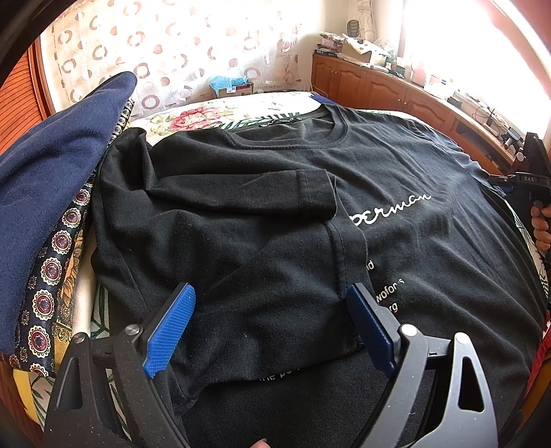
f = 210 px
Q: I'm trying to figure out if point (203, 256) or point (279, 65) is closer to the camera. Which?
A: point (203, 256)
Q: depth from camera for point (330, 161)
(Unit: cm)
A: approx. 18.6cm
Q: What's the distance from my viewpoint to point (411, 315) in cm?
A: approx. 10.3cm
